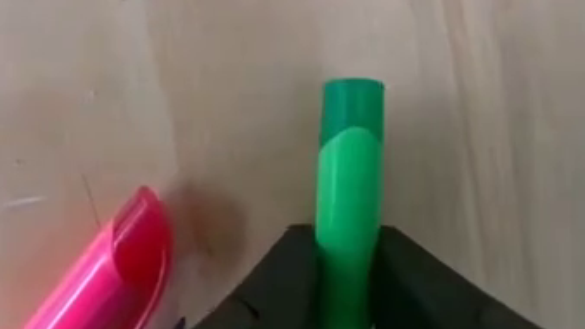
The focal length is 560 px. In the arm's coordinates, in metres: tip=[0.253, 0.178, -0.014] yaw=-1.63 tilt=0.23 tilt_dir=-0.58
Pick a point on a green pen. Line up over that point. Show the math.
Green pen: pixel (348, 213)
Spot straight below the gripper: (352, 253)
Gap right in the image ≈ -0.004 m
Gap up in the image ≈ 0.012 m
Image right, in the arm's axes = (cos(yaw), sin(yaw)) = (cos(-1.63), sin(-1.63)) = (-0.059, -0.998)
Image up, in the arm's axes = (-sin(yaw), cos(yaw)) = (0.998, -0.059)
Move = gap right × image right + gap up × image up = -0.004 × (-0.059, -0.998) + 0.012 × (0.998, -0.059) = (0.012, 0.003) m
New position = tip + move = (0.253, 0.178) + (0.012, 0.003) = (0.265, 0.181) m
Distance to move = √(0.012² + 0.003²) = 0.012 m
Lined up to begin with (within 0.02 m)? 0.012 < 0.02, so yes
